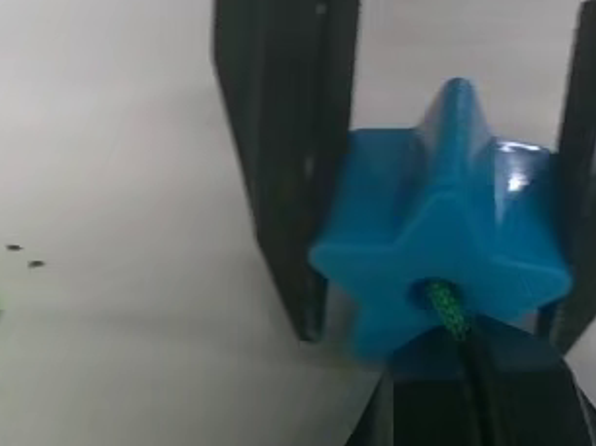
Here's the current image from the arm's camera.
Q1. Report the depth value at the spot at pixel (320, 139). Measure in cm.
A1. Roughly 9.6 centimeters.

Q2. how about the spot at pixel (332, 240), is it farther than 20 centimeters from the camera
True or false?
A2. False.

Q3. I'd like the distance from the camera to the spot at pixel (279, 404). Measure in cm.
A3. Roughly 10.6 centimeters.

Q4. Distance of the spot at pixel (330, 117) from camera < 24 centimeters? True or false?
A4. True.

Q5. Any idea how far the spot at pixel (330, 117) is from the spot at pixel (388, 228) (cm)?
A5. Roughly 1.6 centimeters.

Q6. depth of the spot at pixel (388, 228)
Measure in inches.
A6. Roughly 3.7 inches.

